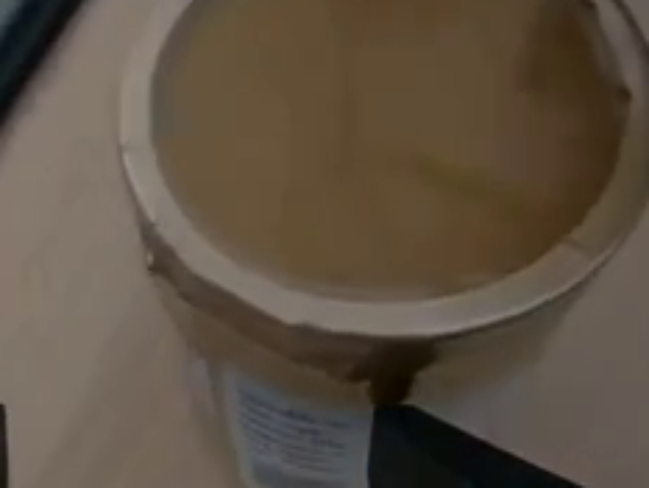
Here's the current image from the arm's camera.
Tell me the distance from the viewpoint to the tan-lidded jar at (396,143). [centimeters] The tan-lidded jar at (396,143) sits about 11.1 cm away.
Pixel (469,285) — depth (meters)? I'd estimate 0.102 m.
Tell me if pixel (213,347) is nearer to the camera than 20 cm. Yep.
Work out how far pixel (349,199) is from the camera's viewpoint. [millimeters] Close to 107 mm.
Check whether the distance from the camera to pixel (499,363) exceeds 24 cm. Nope.
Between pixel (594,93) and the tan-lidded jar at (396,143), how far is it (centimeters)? Roughly 2.1 cm in a straight line.
